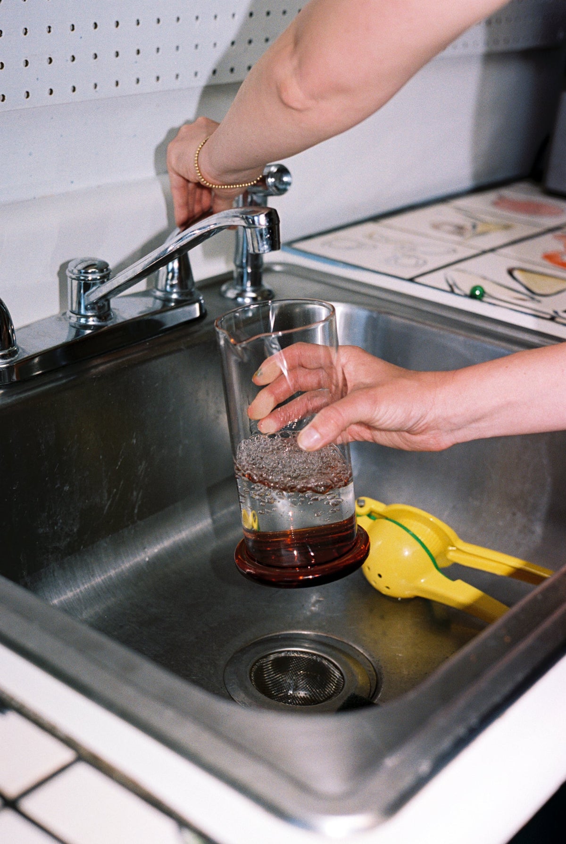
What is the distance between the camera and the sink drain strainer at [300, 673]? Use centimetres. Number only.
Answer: 107.2
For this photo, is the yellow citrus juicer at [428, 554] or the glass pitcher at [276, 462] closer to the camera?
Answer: glass pitcher
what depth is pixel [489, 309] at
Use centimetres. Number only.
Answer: 126.3
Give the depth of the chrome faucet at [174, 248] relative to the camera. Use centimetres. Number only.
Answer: 108.4
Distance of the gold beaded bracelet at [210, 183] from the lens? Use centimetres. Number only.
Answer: 111.9
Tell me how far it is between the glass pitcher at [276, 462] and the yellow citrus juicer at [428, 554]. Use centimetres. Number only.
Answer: 21.9
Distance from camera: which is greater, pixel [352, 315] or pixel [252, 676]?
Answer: pixel [352, 315]
